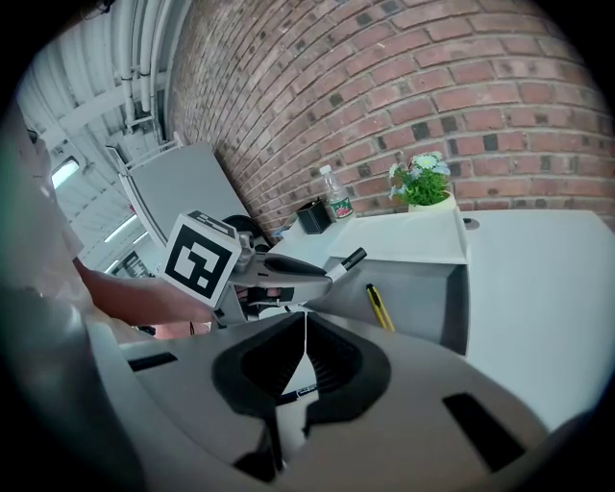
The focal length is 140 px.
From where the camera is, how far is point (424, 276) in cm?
20.6

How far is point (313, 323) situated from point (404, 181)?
1.117 ft

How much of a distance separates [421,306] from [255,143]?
0.836 meters

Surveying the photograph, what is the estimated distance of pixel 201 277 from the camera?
0.110 meters

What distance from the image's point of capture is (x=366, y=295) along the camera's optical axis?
0.798 ft

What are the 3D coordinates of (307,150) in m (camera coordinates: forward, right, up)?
(0.488, 0.000, 0.341)

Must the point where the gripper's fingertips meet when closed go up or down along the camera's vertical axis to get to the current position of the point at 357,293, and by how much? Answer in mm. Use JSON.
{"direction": "down", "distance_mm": 44}

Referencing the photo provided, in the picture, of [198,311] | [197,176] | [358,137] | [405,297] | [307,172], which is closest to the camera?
[198,311]

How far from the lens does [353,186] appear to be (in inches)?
18.90

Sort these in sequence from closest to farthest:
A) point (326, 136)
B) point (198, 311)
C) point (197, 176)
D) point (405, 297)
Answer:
point (198, 311) → point (405, 297) → point (326, 136) → point (197, 176)

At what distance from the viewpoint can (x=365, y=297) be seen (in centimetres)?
24.2

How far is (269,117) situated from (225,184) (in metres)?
0.506

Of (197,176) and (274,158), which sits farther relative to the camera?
(197,176)

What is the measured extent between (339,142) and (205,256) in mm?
484

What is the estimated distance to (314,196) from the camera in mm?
609

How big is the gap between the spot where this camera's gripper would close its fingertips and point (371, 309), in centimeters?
16.8

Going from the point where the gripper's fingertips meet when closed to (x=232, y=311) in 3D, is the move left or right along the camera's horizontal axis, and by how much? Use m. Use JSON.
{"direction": "left", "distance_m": 0.068}

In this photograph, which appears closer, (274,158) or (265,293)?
(265,293)

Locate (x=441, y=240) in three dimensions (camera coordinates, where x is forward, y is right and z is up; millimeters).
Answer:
(175, 204, 2)

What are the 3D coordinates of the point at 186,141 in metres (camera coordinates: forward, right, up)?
(1.025, -1.218, 1.011)

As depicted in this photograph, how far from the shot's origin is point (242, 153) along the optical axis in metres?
0.697

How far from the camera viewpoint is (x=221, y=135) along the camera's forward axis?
0.700m

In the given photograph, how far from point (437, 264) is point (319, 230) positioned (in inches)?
17.13

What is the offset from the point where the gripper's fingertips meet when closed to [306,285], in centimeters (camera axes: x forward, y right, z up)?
(5.9, 0.5, 0.2)

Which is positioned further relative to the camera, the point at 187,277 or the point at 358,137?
the point at 358,137

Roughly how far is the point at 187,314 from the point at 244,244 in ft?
0.374

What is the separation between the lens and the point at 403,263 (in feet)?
0.711
